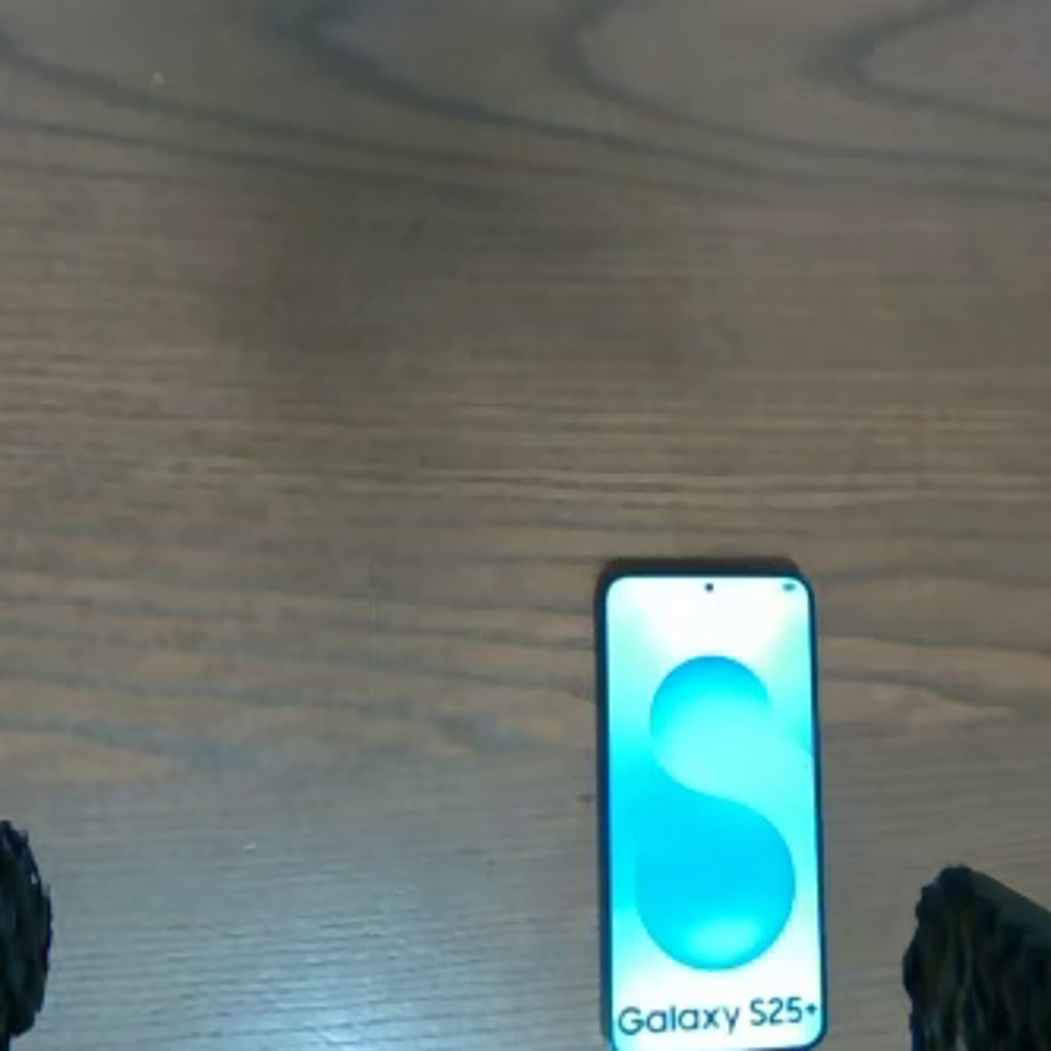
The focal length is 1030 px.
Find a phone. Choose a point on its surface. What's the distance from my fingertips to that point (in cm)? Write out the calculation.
Where the fingertips would meet: pixel (466, 932), depth ≈ 9.5 cm
Phone: pixel (705, 626), depth ≈ 34.2 cm
Ahead = object depth - fingertip depth = 34.2 - 9.5 = 24.7 cm
Right of the fingertips ≈ 7.7 cm
Down from the fingertips ≈ -1.5 cm
Distance = √(ahead² + right² + down²) = √(24.7² + 7.7² + (-1.5)²) = 25.9 cm
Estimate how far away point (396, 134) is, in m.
0.349
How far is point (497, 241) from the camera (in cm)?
35.2
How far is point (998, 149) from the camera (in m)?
0.391
